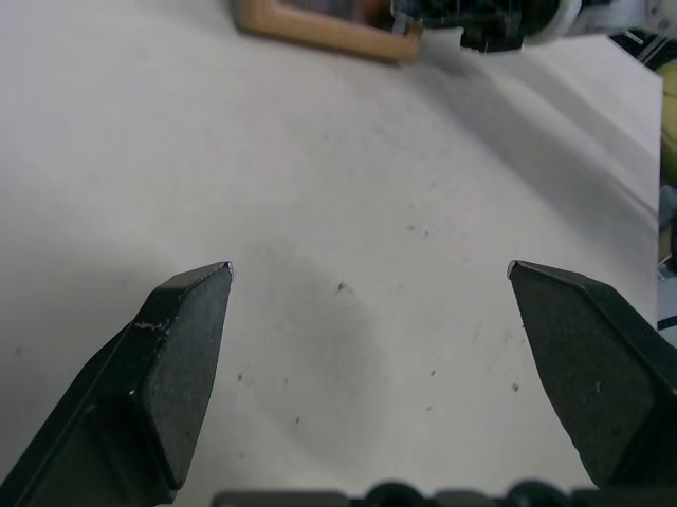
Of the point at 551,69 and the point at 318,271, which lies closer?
the point at 318,271

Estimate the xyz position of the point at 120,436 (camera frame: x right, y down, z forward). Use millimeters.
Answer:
(-32, 27, 60)

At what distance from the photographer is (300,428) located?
12.6 cm

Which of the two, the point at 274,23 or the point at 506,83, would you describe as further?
the point at 506,83

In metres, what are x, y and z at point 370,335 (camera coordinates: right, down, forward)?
(0.012, 0.030, 0.154)

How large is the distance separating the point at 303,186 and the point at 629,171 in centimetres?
32.0

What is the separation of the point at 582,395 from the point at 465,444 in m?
0.081

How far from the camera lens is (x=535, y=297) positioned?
0.092 metres

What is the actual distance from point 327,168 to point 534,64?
0.318 metres

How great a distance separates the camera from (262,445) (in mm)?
119

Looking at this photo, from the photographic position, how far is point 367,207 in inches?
7.53

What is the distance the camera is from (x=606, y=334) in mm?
69

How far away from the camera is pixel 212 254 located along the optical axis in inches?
5.75

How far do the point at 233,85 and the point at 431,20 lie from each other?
13.2cm

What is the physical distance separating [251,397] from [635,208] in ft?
1.077

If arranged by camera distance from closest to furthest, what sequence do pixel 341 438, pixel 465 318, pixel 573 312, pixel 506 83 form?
1. pixel 573 312
2. pixel 341 438
3. pixel 465 318
4. pixel 506 83

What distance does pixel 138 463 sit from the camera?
2.51 inches

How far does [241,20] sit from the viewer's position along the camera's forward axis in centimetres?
21.7

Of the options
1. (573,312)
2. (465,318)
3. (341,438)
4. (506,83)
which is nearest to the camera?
(573,312)

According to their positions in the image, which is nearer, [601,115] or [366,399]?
[366,399]

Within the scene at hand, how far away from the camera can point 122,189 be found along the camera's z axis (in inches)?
5.73

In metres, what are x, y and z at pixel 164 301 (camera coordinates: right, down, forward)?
(-0.031, 0.008, 0.074)

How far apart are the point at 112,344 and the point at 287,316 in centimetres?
8.1
